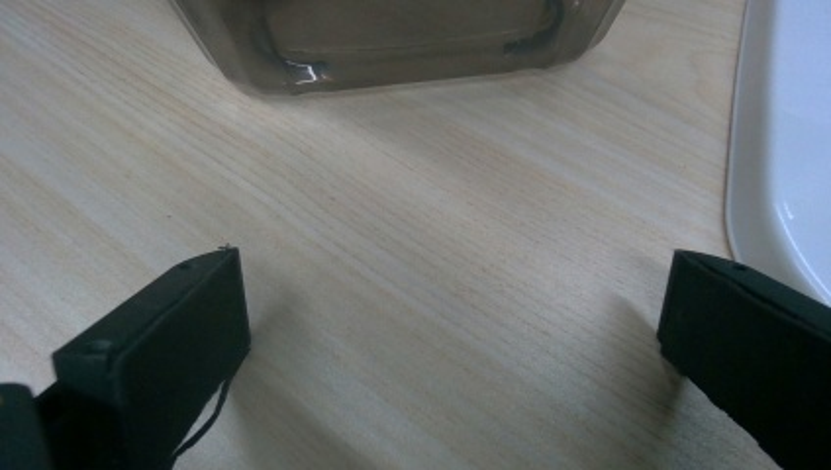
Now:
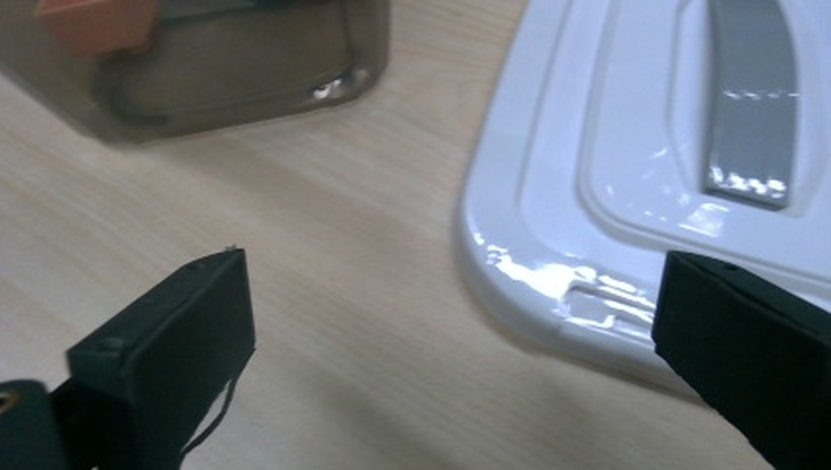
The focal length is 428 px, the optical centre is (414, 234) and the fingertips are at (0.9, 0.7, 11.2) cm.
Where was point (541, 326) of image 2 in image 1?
out of view
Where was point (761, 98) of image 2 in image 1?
out of view
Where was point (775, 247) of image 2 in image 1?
out of view
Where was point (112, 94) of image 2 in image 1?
[252, 30]
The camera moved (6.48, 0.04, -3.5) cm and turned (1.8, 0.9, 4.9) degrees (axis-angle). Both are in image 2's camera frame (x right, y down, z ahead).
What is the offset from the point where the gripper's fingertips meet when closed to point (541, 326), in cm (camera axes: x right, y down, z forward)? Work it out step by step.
Same point in image 1: out of view, so can't triangulate
Depth by eye ≈ 11.9 cm
Right of the camera = (x - centre x) × depth / focal length = (541 - 414) × 11.9 / 428 = 3.5 cm
Down from the camera = (y - centre y) × depth / focal length = (326 - 234) × 11.9 / 428 = 2.6 cm
Offset = (right, down, depth) - fingertips = (3.5, 2.6, 11.9) - (0.9, 0.7, 11.2) = (2.6, 1.9, 0.7) cm
Between the fingers? no
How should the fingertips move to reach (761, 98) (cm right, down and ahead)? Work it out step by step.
Same point in image 1: out of view, so can't triangulate
Depth by eye ≈ 14.9 cm
Right of the camera = (x - centre x) × depth / focal length = (761 - 414) × 14.9 / 428 = 12.1 cm
Down from the camera = (y - centre y) × depth / focal length = (98 - 234) × 14.9 / 428 = -4.7 cm
Offset = (right, down, depth) - fingertips = (12.1, -4.7, 14.9) - (0.9, 0.7, 11.2) = (11.2, -5.4, 3.7) cm
Between the fingers? no
